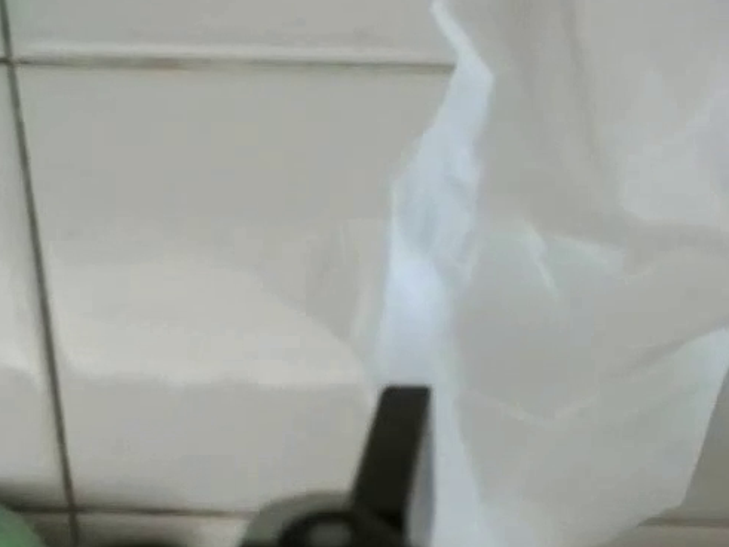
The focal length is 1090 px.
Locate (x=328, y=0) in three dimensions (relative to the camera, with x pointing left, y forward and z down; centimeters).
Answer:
(0.7, 23.6, -5.8)

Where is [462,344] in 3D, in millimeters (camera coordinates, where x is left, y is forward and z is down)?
(-23, 253, 16)

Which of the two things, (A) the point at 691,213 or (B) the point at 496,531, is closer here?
(A) the point at 691,213

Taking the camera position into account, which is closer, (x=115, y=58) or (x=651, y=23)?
(x=651, y=23)

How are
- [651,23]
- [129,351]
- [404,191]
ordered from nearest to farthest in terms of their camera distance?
[651,23] < [404,191] < [129,351]

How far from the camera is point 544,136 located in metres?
0.237

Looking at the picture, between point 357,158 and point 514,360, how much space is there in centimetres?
5.9

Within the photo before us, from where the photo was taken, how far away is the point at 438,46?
235 millimetres

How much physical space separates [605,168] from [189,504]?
13.3 centimetres

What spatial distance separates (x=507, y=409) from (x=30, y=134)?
0.405ft

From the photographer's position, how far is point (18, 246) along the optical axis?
0.265 meters

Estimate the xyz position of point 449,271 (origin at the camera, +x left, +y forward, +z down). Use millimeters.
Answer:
(-20, 249, -1)

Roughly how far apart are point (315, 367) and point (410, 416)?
0.394 feet

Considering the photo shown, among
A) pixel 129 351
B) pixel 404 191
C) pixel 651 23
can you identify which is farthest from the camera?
pixel 129 351

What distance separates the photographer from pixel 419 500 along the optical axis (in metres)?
0.134

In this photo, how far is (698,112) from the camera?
0.230m

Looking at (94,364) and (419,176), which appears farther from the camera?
(94,364)

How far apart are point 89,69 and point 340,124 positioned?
5.5 cm

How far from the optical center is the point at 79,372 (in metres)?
0.273

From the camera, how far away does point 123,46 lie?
246mm

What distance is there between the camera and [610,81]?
0.755 feet

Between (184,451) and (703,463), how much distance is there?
0.127 meters

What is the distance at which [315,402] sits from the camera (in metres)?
0.266
